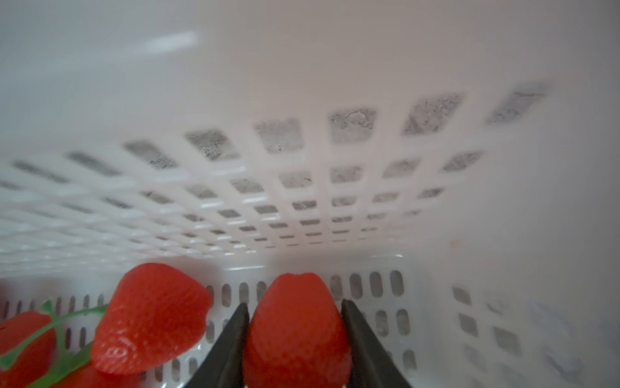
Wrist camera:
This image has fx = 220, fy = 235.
### Please report the distance between the lens and pixel <406, 327>.
10.0 cm

### Please report the distance between the lens and pixel <55, 206>.
5.8 cm

### Please report the distance between the lens and pixel <108, 316>.
8.8 cm

### Please report the distance between the lens and pixel <412, 343>.
9.8 cm

### Please report the distance between the lens and pixel <211, 308>.
11.3 cm

### Please report the distance between the lens and pixel <170, 308>.
9.3 cm

### What's the camera depth reading for pixel <79, 305>?
13.3 cm

